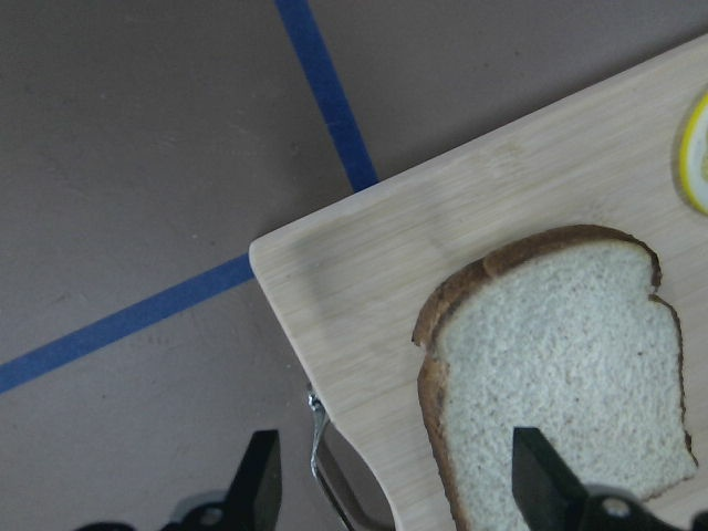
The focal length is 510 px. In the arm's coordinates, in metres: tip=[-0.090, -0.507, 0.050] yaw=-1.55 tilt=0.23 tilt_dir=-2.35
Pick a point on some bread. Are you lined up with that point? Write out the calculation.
Bread: pixel (551, 336)
Spot straight below the gripper: (369, 387)
Gap right in the image ≈ 0.066 m
Gap up in the image ≈ 0.020 m
Image right, in the arm's axes = (cos(yaw), sin(yaw)) = (cos(-1.55), sin(-1.55)) = (0.021, -1.000)
Image up, in the arm's axes = (-sin(yaw), cos(yaw)) = (1.000, 0.021)
Move = gap right · image right + gap up · image up = 0.066 · (0.021, -1.000) + 0.020 · (1.000, 0.021) = (0.021, -0.066) m
Target = tip + move = (-0.090, -0.507) + (0.021, -0.066) = (-0.069, -0.573) m
Distance to move = √(0.021² + (-0.066)²) = 0.069 m
Lined up (within 0.02 m)? 0.069 ≥ 0.02, so no
